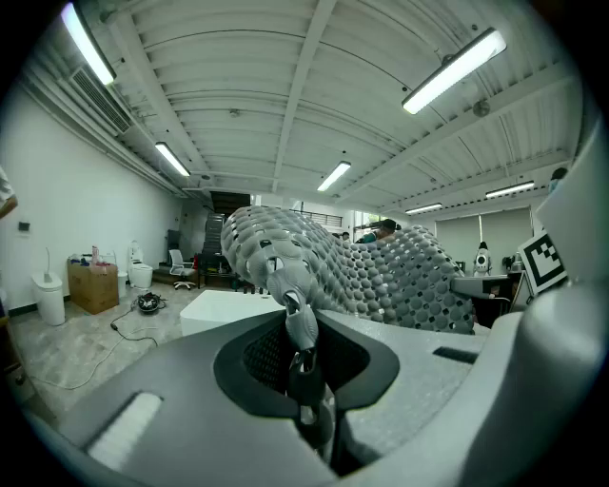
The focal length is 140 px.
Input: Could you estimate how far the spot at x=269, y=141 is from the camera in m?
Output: I'd say 2.1 m.
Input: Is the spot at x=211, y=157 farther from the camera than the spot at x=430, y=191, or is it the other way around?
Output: It's the spot at x=430, y=191.
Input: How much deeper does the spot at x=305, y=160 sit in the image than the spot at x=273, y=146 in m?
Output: The gap is 0.4 m.
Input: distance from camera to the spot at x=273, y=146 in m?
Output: 2.2 m.
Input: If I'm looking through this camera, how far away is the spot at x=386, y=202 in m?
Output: It's about 4.3 m away.
